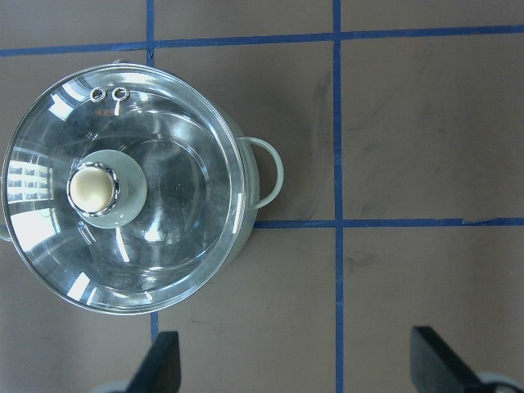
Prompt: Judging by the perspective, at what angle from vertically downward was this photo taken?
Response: roughly 5 degrees

